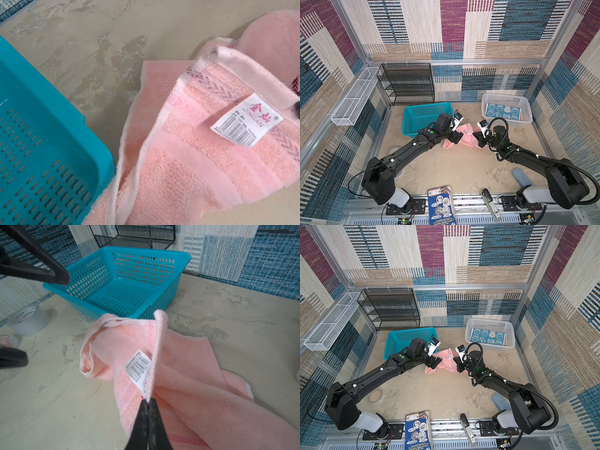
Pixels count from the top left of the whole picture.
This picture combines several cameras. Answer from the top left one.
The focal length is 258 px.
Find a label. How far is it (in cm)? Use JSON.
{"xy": [246, 120], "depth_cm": 17.4}
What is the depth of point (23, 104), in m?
0.34
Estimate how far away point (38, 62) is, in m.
0.37
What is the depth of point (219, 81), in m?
0.16
